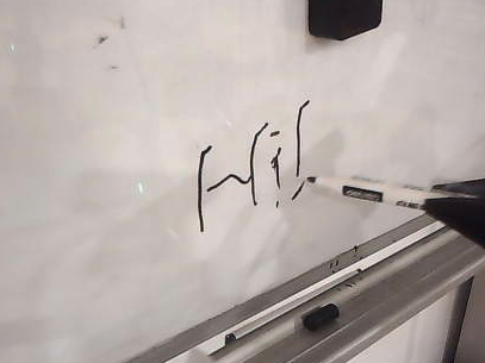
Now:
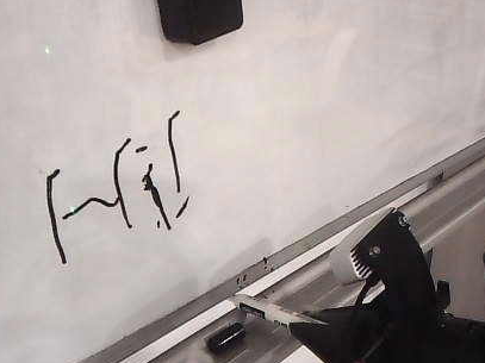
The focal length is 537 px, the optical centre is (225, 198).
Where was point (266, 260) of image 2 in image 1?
[356, 248]
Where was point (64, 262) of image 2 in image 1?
[202, 230]
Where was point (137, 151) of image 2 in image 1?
[271, 135]
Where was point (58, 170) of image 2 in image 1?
[211, 147]
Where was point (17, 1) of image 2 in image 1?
out of view
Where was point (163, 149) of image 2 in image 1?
[291, 135]
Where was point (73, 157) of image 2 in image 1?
[223, 136]
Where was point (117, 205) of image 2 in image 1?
[248, 183]
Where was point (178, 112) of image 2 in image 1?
[308, 102]
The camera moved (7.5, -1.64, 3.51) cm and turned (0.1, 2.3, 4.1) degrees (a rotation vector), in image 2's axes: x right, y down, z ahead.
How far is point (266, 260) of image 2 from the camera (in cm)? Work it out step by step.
Match in image 1: (356, 248)
Lens distortion: small
Corrected for the turn = (356, 248) rotated by (-0.1, -2.3, -4.1) degrees = (337, 240)
Parallax in x = 337 − 266 = 71 px
Pixels from centre = 337 − 225 = 112 px
Depth = (focal length × move right − pixels from centre × move ahead) / parallax = (537 × 7.5 − 112 × 3.51) / 71 = (4027.5 − 393.12) / 71 = 3634.38 / 71 = 51.2 cm
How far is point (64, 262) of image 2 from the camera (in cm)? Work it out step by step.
Match in image 1: (202, 230)
Lens distortion: small
Corrected for the turn = (202, 230) rotated by (-0.1, -2.3, -4.1) degrees = (183, 233)
Parallax in x = 183 − 64 = 119 px
Pixels from centre = 183 − 225 = -42 px
Depth = (focal length × move right − pixels from centre × move ahead) / parallax = (537 × 7.5 − (-42) × 3.51) / 119 = (4027.5 − (-147.42)) / 119 = 4174.92 / 119 = 35.1 cm
